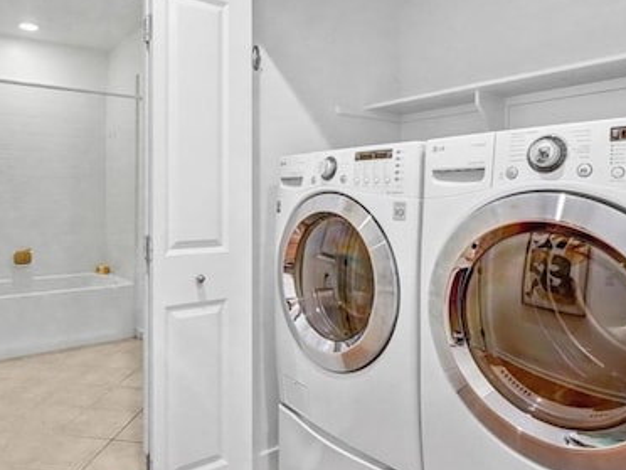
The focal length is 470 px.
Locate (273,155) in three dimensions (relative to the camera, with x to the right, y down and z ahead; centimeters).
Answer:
(-18, -35, 202)

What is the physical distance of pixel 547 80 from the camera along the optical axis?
180cm

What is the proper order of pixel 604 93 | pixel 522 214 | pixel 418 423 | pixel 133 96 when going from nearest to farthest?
pixel 522 214 < pixel 418 423 < pixel 604 93 < pixel 133 96

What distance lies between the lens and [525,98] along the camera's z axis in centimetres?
203

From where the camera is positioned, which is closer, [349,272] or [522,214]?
[522,214]

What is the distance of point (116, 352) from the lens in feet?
11.3

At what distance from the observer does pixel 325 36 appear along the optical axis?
7.13 feet

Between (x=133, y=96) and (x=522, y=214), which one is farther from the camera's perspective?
(x=133, y=96)

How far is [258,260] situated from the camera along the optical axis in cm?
203

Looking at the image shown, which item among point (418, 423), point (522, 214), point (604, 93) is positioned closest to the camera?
point (522, 214)

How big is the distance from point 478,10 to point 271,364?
1867mm

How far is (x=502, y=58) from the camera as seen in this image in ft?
6.97

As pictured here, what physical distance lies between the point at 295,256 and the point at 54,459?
1449 millimetres

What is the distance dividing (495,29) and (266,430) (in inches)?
80.8

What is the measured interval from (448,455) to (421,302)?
403mm

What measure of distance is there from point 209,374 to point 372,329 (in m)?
0.65

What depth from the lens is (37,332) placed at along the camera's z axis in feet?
11.1

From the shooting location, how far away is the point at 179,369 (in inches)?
65.3

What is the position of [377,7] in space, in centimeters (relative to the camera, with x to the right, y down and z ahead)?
(33, -119, 239)

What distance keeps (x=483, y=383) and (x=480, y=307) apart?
7.3 inches

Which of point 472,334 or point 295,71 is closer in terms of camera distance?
point 472,334

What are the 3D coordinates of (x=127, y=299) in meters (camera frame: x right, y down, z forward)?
(-1.55, 0.52, 3.77)

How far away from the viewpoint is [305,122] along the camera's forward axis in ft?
6.95
